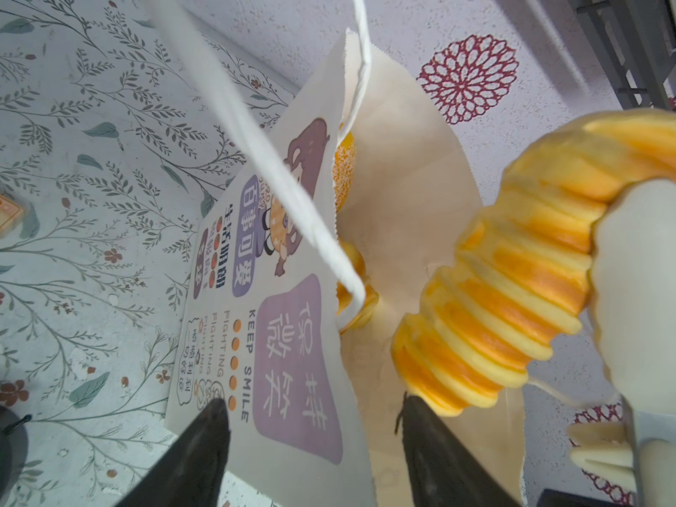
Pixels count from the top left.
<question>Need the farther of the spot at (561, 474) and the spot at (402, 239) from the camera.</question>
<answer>spot at (561, 474)</answer>
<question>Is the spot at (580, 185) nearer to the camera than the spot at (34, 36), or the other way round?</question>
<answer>spot at (580, 185)</answer>
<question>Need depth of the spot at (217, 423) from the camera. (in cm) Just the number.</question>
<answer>8.1</answer>
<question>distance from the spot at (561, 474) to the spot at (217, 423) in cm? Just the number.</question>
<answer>87.6</answer>
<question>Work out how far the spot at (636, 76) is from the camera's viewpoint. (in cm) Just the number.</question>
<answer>37.7</answer>
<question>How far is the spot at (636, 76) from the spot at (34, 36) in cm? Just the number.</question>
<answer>69.9</answer>
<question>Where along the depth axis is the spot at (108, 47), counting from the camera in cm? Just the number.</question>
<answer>32.0</answer>
